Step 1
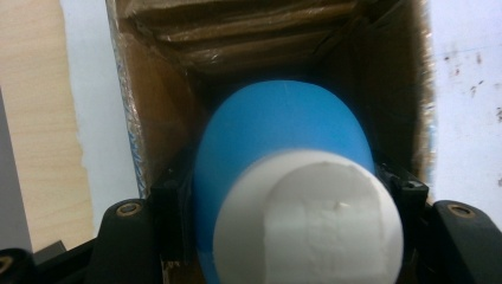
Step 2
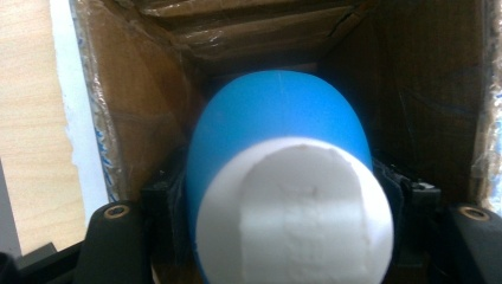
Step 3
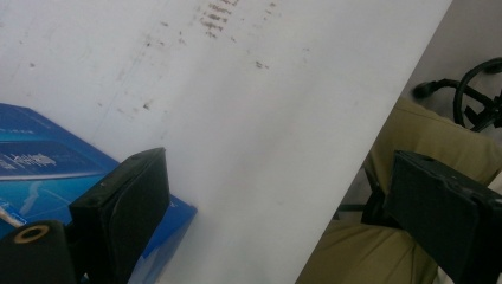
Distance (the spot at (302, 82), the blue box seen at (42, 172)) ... 0.264 m.
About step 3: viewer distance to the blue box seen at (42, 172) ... 0.195 m.
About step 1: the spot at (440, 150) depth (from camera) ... 0.256 m.
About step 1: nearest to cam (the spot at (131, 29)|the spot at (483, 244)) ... The spot at (483, 244).
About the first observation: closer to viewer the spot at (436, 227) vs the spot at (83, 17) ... The spot at (436, 227).
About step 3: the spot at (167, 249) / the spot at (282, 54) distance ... 0.245 m.
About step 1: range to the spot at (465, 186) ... 0.259 m.
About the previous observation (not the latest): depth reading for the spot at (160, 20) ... 0.103 m.
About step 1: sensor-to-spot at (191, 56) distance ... 0.148 m.
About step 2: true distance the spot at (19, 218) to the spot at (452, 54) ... 0.364 m.
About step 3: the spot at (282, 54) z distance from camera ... 0.306 m.
